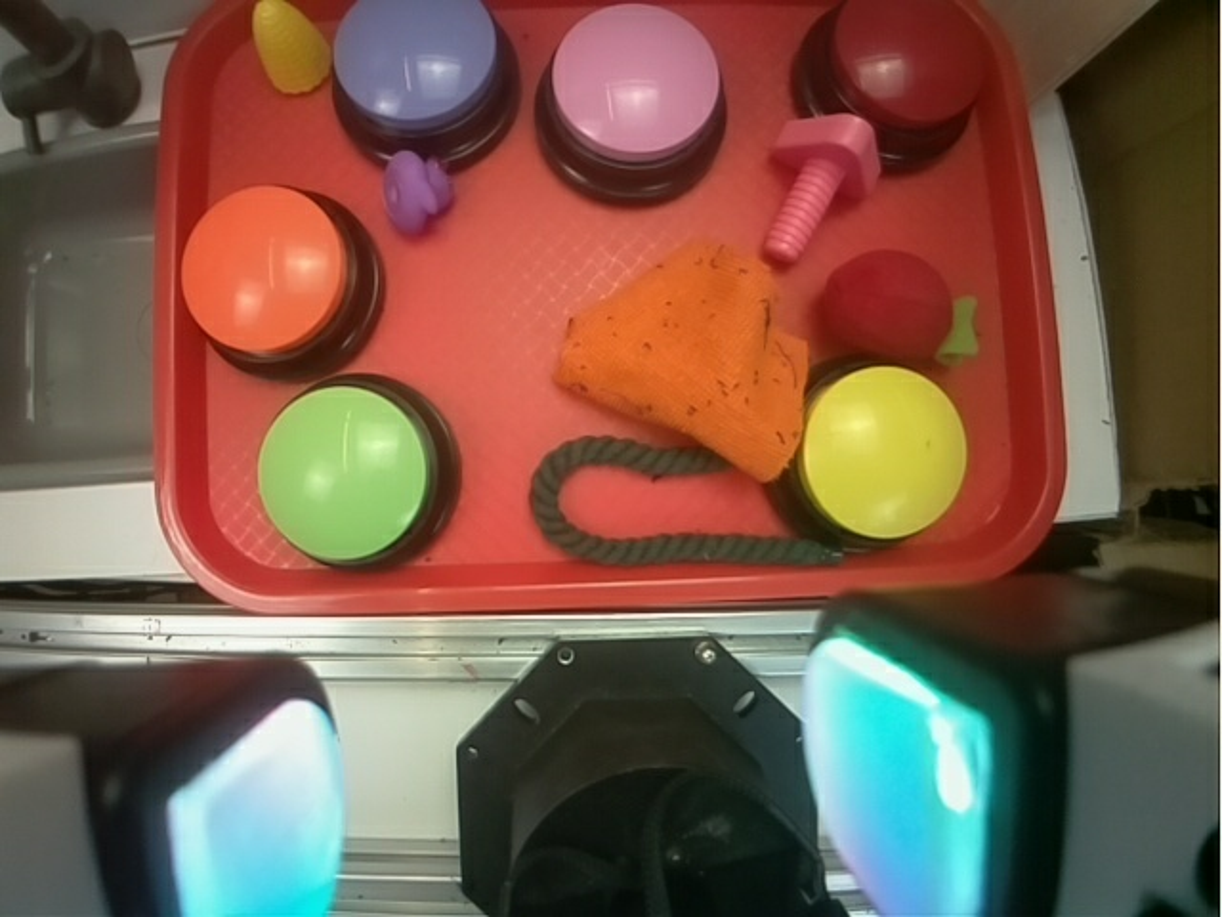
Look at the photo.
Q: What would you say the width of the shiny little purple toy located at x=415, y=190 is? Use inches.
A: 1.2 inches
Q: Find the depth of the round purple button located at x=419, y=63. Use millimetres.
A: 258 millimetres
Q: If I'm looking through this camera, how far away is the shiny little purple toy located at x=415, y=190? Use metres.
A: 0.273 metres
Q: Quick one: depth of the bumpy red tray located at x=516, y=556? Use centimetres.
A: 28.9 centimetres
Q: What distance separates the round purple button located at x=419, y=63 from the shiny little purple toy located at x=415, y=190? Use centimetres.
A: 5.1 centimetres
